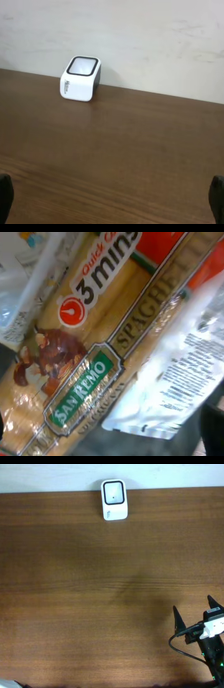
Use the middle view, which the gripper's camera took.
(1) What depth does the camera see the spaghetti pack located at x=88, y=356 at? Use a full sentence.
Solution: From the lens, the spaghetti pack located at x=88, y=356 is about 129 mm away.
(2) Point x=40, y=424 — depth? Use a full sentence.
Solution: From where the picture was taken, point x=40, y=424 is about 149 mm away.
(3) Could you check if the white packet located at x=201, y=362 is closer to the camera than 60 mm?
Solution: Nope.
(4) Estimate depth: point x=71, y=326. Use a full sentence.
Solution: The distance from the camera to point x=71, y=326 is 128 mm.
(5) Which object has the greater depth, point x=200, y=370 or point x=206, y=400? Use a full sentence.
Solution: Comparing how far point x=200, y=370 and point x=206, y=400 are from the camera, the farther is point x=206, y=400.
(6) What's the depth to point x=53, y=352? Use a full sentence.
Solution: Seen from the camera, point x=53, y=352 lies at a depth of 133 mm.
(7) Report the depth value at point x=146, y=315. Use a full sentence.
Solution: From the viewpoint of this photo, point x=146, y=315 is 117 mm away.
